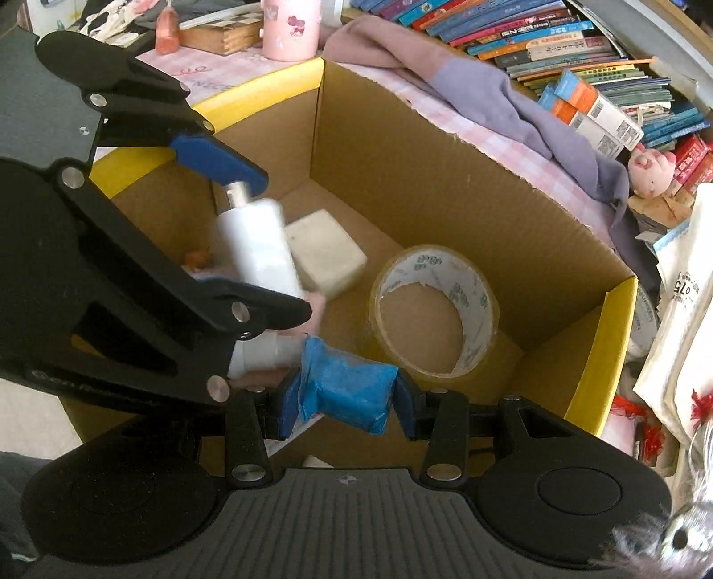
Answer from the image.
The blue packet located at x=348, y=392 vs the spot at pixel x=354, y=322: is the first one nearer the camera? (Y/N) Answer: Y
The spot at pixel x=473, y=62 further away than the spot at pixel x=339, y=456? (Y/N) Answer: Y
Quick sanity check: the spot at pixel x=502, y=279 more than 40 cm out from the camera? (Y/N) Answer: N
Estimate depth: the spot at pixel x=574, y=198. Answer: 33.9 cm
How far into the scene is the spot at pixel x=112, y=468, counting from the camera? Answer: 4.8 cm
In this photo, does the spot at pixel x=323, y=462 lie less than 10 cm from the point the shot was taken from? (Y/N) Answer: N
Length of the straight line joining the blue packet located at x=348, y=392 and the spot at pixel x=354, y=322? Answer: 9.6 cm
